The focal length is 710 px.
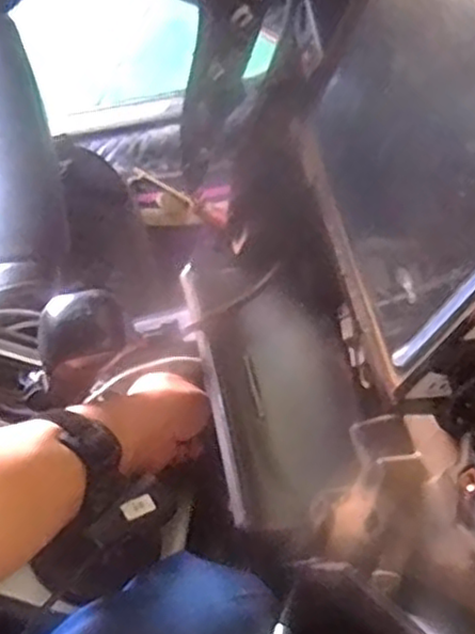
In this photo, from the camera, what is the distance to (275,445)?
0.464 m

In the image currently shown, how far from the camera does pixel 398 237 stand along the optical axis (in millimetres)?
342

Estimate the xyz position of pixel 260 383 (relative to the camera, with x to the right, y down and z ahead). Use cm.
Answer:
(1.6, 4.7, 48.3)

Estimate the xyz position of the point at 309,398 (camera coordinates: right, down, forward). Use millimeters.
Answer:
(49, 57, 482)

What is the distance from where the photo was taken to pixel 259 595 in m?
0.436

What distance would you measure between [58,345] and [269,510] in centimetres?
19.1

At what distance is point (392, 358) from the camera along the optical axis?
340 millimetres

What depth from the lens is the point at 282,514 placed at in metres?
0.435

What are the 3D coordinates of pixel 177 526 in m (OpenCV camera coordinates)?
(-0.047, 0.164, 0.536)

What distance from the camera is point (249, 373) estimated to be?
0.485 m

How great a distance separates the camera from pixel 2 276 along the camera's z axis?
700 mm

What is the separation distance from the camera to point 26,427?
44.9 centimetres

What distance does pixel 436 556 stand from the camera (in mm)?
335

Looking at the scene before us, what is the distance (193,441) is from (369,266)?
0.252 m

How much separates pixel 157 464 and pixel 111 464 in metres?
0.064

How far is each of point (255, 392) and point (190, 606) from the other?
148mm

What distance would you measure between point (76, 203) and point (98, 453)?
694mm

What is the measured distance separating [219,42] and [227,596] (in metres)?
0.357
